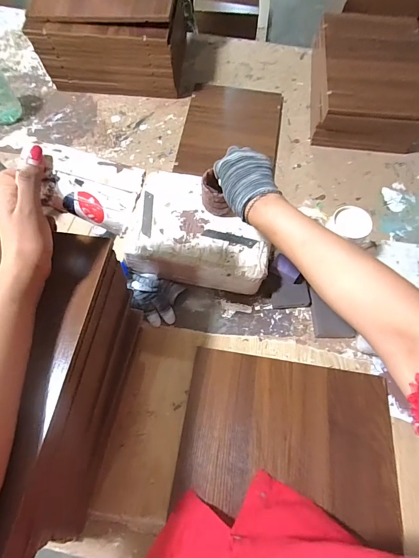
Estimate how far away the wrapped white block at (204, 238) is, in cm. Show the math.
Endpoints: (132, 215), (270, 249)
True size ≈ 28.0 cm
Size in the image = √((270 - 132)² + (249 - 215)²) = 142 px
Focal length ≈ 320 px
Depth = focal length · true size / size in the image = 320 · 28.0 / 142 = 63.1 cm
